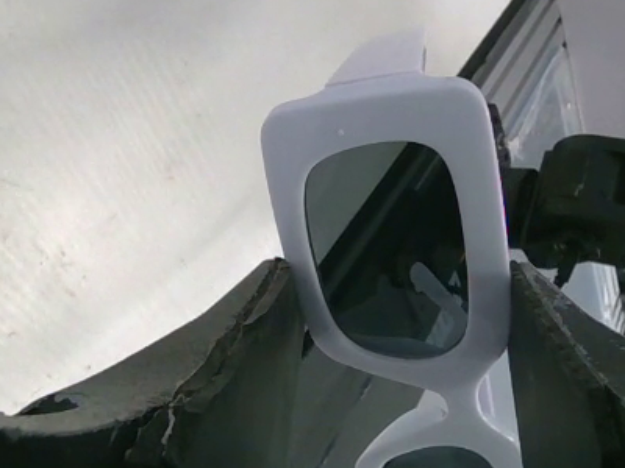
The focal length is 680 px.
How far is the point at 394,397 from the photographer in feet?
1.610

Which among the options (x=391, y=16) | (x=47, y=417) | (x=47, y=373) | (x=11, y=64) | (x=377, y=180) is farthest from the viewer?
(x=391, y=16)

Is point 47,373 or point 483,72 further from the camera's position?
point 483,72

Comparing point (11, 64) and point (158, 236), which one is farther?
point (158, 236)

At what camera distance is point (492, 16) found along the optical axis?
571mm

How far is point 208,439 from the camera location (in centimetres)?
8.1

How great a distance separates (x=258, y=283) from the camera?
0.420 feet

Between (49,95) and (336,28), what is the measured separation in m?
0.187

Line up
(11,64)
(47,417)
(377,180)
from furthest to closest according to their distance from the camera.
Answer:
(11,64)
(377,180)
(47,417)

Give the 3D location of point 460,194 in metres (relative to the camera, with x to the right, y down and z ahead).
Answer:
(0.029, -0.007, 0.128)

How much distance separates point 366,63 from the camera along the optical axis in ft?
0.479

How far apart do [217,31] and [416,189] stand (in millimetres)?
220

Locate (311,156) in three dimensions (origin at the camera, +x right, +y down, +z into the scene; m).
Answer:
(0.001, -0.015, 0.134)

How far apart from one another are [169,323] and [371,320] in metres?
0.189

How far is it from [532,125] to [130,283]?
473 mm

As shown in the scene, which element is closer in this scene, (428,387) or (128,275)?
(428,387)

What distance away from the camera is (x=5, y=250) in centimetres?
25.8

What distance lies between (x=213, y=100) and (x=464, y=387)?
219 millimetres

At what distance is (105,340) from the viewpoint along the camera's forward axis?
294 millimetres

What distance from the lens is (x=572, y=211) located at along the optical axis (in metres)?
0.413

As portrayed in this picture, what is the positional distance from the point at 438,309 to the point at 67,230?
7.09 inches

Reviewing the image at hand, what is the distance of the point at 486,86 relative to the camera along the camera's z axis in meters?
0.565

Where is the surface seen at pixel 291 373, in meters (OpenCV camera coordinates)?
(-0.003, 0.026, 0.129)
